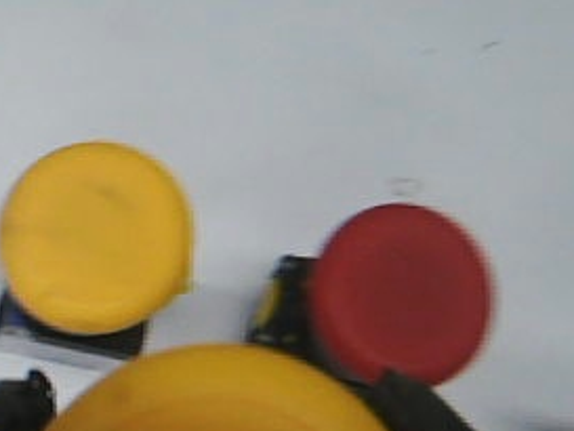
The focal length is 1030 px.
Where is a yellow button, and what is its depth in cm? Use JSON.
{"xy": [95, 219], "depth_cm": 18.8}
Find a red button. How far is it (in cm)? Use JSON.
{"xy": [400, 286], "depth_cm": 19.3}
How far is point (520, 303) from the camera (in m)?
0.277
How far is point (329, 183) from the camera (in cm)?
27.8
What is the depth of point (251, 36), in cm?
28.7
